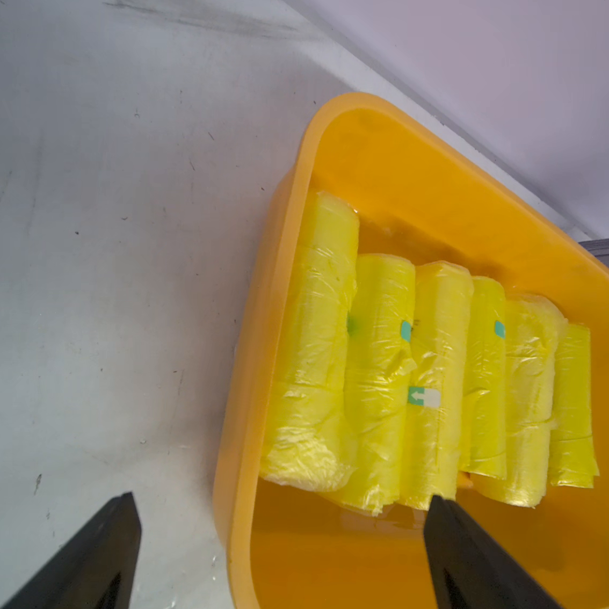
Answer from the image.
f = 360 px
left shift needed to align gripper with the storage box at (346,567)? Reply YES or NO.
NO
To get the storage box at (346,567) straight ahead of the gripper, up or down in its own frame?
Move the gripper down.
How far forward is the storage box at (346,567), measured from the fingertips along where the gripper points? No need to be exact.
6 centimetres more.
